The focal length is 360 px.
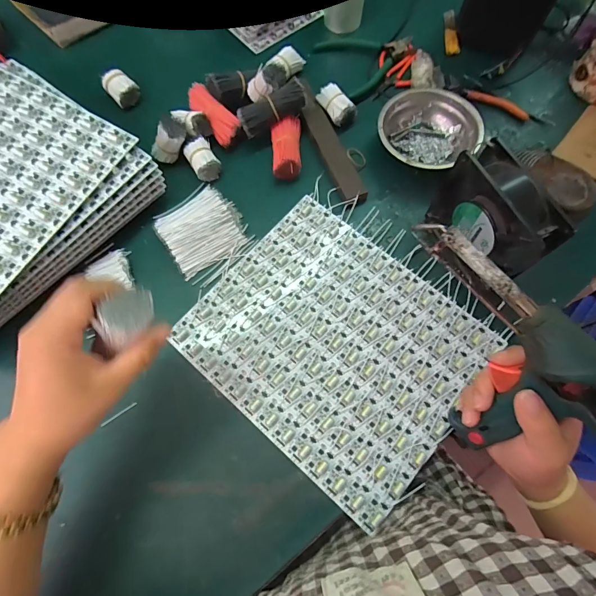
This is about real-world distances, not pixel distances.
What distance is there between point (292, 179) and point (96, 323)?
31.5 centimetres

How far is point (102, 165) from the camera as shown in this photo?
38.6 centimetres

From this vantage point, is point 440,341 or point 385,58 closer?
point 440,341

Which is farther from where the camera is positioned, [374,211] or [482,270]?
[374,211]

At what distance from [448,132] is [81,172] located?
45.9 cm

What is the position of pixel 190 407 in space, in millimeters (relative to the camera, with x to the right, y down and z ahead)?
(-113, 115, 376)

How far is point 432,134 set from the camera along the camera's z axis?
485mm

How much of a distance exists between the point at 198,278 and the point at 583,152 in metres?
0.546

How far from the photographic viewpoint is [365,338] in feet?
1.285

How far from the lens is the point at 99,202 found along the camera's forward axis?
38.5cm

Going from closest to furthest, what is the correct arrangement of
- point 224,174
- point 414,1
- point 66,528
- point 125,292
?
point 125,292, point 66,528, point 224,174, point 414,1

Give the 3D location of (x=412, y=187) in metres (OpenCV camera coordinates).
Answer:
(0.153, -0.147, 0.473)

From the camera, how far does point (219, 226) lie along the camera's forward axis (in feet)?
1.405

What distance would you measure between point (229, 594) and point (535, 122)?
675 mm

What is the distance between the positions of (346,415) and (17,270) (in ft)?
1.172

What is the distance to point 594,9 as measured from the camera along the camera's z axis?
52.9cm

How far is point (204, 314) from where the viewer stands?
40.4 cm

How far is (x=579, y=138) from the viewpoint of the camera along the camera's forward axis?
50.0 centimetres

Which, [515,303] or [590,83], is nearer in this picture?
[515,303]

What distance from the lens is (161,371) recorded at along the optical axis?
0.389 m

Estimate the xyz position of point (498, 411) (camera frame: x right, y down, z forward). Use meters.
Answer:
(0.164, 0.093, 0.292)

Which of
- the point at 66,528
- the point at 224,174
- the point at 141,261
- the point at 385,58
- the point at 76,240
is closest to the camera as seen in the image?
the point at 66,528

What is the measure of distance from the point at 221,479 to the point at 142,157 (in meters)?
0.357
